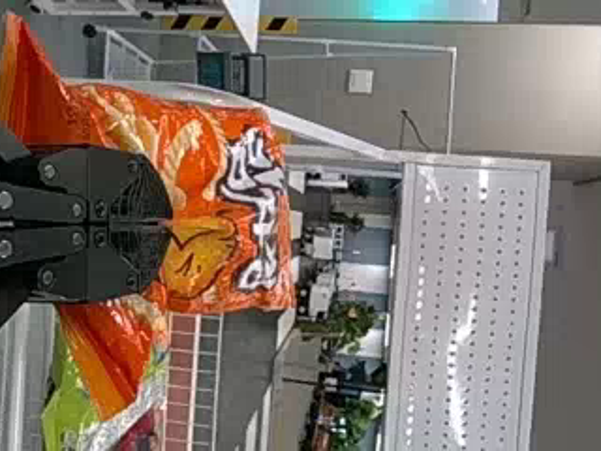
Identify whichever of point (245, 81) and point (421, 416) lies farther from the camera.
Point (245, 81).
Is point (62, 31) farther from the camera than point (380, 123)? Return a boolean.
False
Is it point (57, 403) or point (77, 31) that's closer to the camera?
Point (57, 403).
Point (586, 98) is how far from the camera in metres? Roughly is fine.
2.0 m.
